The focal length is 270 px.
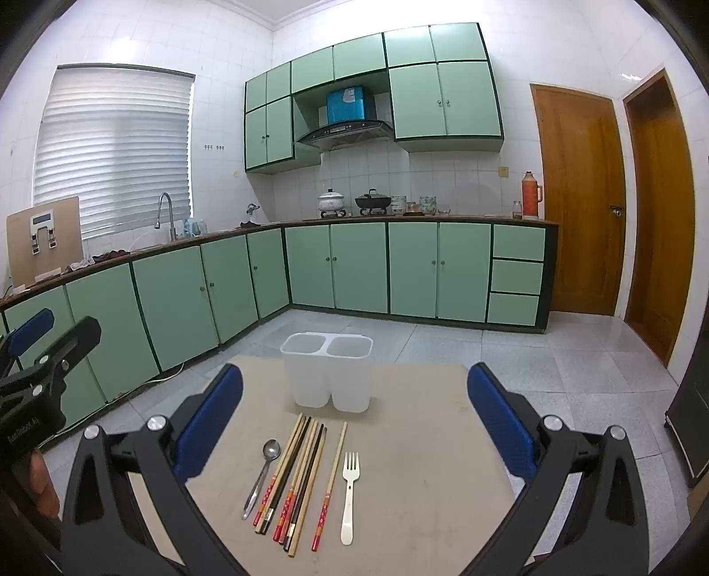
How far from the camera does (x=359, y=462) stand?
1.128 ft

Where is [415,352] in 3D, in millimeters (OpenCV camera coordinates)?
(365, 381, 1603)

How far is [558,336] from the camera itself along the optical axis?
1526 millimetres

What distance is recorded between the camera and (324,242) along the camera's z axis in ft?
6.98

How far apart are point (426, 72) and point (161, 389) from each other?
2.73m

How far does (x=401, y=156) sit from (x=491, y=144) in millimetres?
826

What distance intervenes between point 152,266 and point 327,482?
1.48 m

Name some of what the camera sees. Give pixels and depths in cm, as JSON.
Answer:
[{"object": "white two-compartment holder", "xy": [327, 375], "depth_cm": 43.9}, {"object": "white fork", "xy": [350, 492], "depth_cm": 29.1}, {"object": "beige table", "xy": [421, 443], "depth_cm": 37.0}, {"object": "metal spoon", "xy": [271, 449], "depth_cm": 36.1}]

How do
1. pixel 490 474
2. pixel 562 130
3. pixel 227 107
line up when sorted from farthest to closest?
1. pixel 227 107
2. pixel 562 130
3. pixel 490 474

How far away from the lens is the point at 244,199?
2445 mm

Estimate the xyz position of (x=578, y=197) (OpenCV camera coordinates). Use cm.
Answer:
(184.3, -76.6, 158.9)

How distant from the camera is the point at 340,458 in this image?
0.35 m

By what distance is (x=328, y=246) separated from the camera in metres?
2.12

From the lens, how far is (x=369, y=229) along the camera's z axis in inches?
76.21

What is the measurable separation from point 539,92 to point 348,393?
261.3cm

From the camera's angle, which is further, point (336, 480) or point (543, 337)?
point (543, 337)

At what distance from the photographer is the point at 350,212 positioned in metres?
2.52
